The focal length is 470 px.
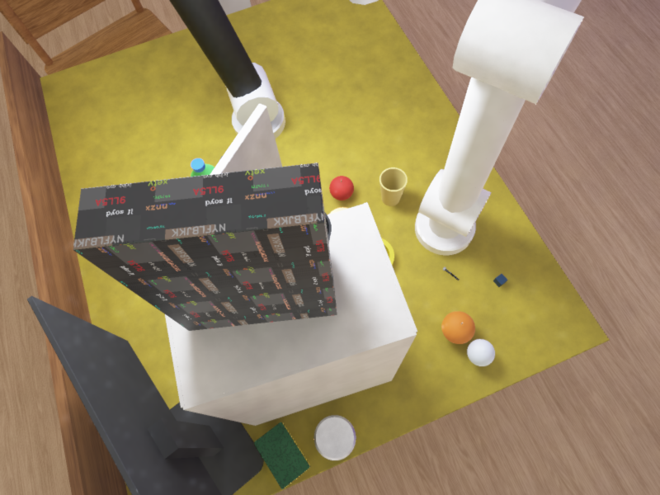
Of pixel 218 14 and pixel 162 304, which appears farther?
pixel 218 14

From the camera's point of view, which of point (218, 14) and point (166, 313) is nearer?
point (166, 313)

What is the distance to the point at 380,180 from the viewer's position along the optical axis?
43.61 inches

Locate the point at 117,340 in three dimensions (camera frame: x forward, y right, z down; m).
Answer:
(0.911, -0.414, 0.181)

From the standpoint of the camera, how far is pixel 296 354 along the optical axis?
598 millimetres

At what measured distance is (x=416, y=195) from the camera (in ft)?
3.91

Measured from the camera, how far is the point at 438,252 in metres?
1.11

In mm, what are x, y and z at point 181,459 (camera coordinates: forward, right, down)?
(782, -249, 356)

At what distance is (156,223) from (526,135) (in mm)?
1948

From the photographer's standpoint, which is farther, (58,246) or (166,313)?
(58,246)

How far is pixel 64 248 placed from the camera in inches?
44.00

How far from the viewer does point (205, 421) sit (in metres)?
0.99

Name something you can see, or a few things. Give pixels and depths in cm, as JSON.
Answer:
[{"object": "sponge", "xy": [282, 454], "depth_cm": 94.5}, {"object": "ball", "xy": [481, 352], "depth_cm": 97.4}, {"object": "box", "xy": [215, 245], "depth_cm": 38.1}, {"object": "monitor", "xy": [138, 407], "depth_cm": 76.6}]

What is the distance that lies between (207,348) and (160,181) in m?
0.29

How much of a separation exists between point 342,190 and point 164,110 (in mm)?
596

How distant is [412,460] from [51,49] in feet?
8.20

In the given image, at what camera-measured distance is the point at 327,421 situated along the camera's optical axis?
0.96 m

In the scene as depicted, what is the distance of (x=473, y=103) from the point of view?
674mm
